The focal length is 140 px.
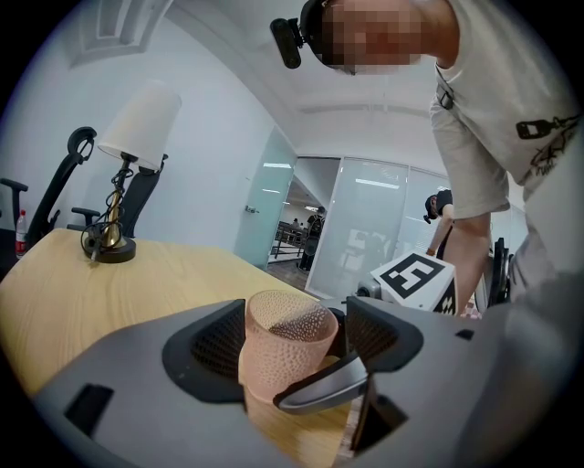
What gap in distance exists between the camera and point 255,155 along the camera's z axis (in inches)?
66.84

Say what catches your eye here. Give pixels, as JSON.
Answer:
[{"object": "cup", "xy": [285, 338]}]

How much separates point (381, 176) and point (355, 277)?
1.581 metres

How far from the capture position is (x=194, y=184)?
1156 mm

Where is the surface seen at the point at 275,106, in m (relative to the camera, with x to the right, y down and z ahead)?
(-0.327, -2.079, 1.761)

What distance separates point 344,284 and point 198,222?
2096 millimetres

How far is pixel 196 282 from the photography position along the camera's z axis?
243 millimetres

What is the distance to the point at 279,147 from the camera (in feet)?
6.644

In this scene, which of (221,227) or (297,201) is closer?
(221,227)

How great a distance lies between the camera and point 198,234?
1.331 m

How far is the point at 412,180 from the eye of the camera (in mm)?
1616

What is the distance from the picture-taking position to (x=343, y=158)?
2067mm

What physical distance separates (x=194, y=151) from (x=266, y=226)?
1.513 m

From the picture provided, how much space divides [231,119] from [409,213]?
2.600 m

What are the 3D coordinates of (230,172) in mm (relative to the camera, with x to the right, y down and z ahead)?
(-767, -731, 1466)

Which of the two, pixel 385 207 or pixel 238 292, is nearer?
pixel 238 292

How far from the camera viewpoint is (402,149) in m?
1.684

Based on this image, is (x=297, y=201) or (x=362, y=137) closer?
(x=362, y=137)
